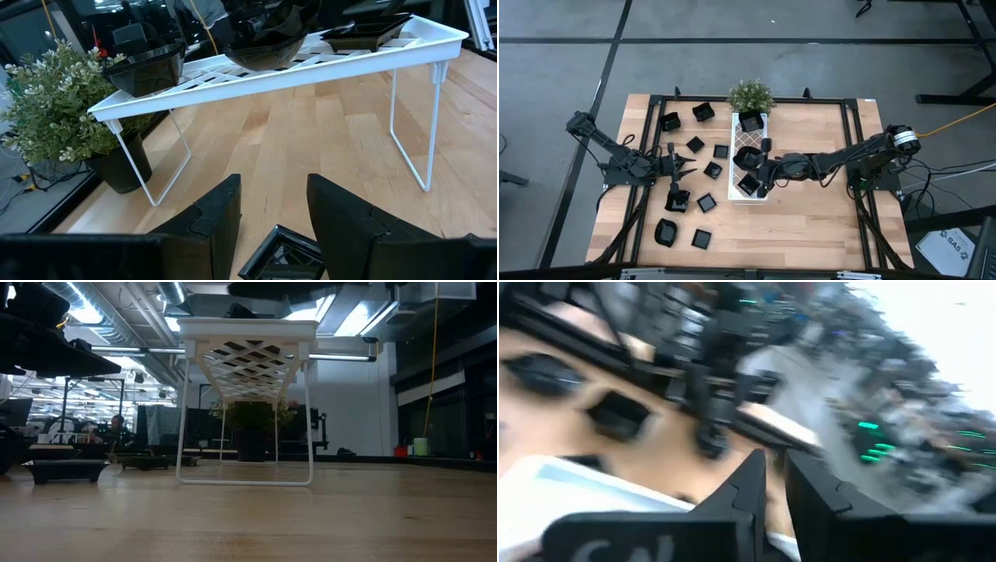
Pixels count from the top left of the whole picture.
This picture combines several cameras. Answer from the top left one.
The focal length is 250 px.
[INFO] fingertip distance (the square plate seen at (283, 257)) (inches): 6.0
